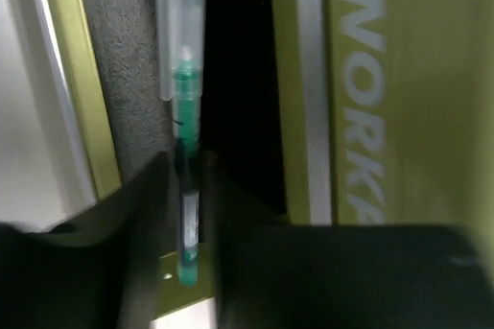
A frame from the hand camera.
distance, fingertips to the open drawer at x=73, y=55 ... 0.067 m
the green pen at x=186, y=87 approach depth from the fingertips ... 0.013 m
